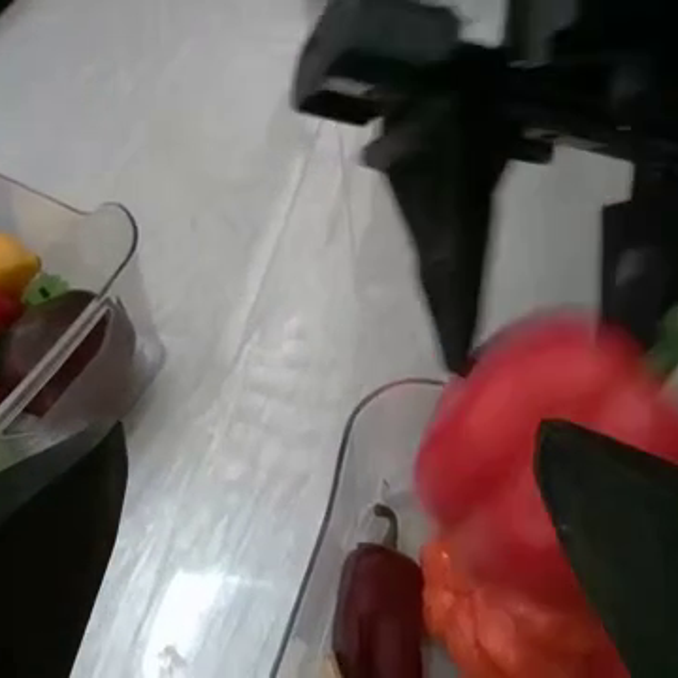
(1) The pepper at pixel (379, 618) relative to the end effector axis, up/down, as seen from the wrist camera in cm?
Solution: 15.3 centimetres down
(2) I need to center on the pepper at pixel (379, 618). Shift left or right?
Solution: right
(3) How far away along the pointing direction is the pepper at pixel (379, 618) from the gripper fingertips in cm?
Solution: about 11.7 centimetres
